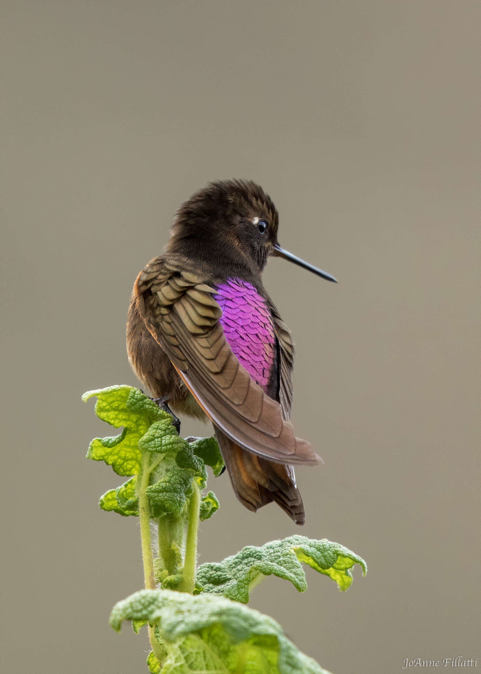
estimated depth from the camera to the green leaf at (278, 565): 23.8 centimeters
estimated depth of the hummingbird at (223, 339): 26.4 centimeters
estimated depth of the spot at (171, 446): 24.0 centimeters
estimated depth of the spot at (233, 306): 28.5 centimeters
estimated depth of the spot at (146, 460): 25.1 centimeters
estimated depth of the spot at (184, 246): 32.0 centimeters
